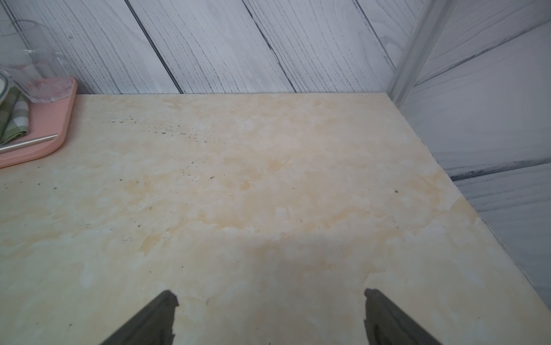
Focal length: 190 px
Give the up/down error between the gripper's forward axis and the pink tray at (48, 115), measured in the wrist camera view. (Unit: inches) Reply in plain English. In the eye-in-hand camera, the up/down gap between the gripper's aim and the pink tray at (48, 115) is 1.6 in up.
Along the direction of approach, how far does the pink tray at (48, 115) lie ahead of the tips, in inches? Reply in plain English. In the pointing direction, the distance still to close between the jaws and the pink tray at (48, 115) is 9.5 in.
Operator check: the pink tray at (48, 115) left or right of TCP? Reply in plain English. In this image, the pink tray at (48, 115) sits on the gripper's left.
